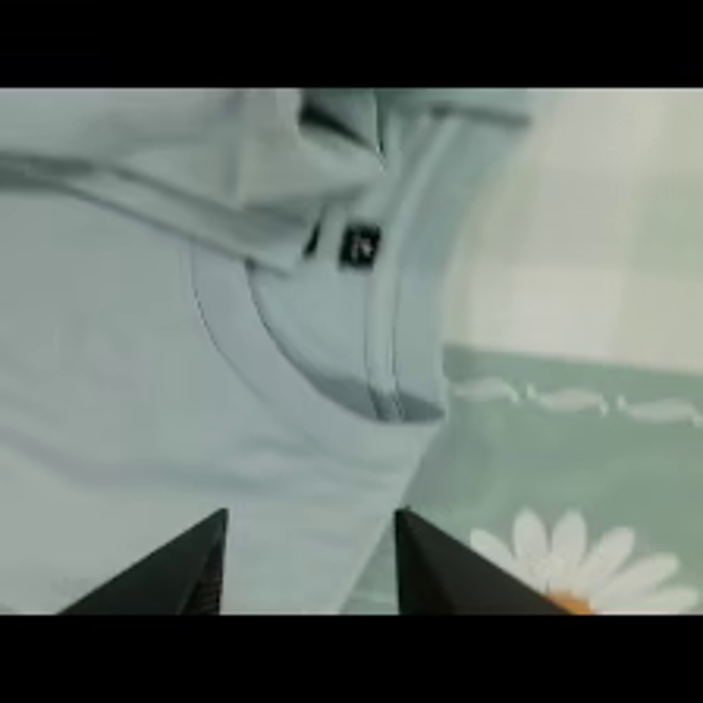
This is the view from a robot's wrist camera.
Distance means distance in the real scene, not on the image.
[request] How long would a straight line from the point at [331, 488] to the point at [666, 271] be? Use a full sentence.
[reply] The direct distance between the point at [331, 488] and the point at [666, 271] works out to 16.4 centimeters.
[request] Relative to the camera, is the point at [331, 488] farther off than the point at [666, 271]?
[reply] yes
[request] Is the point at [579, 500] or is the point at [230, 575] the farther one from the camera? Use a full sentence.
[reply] From the camera's viewpoint, the farther of the point at [579, 500] and the point at [230, 575] is the point at [230, 575].
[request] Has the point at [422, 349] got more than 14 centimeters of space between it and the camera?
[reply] yes
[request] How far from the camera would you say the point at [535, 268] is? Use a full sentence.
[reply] The point at [535, 268] has a depth from the camera of 29.0 centimeters.
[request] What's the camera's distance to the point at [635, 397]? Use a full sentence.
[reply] The point at [635, 397] appears at a camera distance of 28.9 centimeters.
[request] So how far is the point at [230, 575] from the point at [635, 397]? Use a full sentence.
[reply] Taking depth into account, the point at [230, 575] and the point at [635, 397] are 20.1 centimeters apart.
